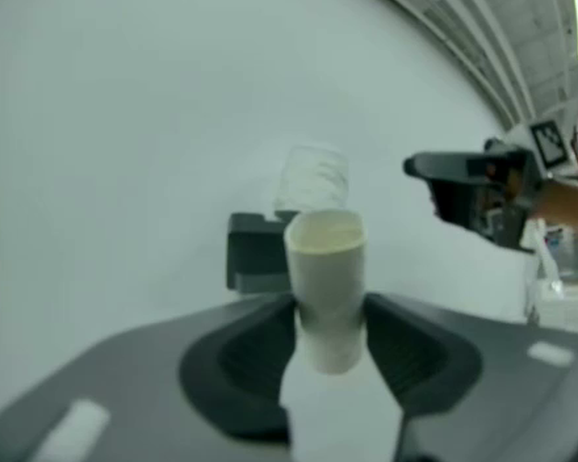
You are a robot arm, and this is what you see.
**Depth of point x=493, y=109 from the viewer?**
Approximately 127.4 centimetres

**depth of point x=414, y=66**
Approximately 57.0 centimetres

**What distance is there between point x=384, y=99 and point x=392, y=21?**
Approximately 72.7 centimetres

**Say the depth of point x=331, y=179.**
Approximately 24.2 centimetres

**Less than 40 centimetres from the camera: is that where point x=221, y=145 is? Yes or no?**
Yes

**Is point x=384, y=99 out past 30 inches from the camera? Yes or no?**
No

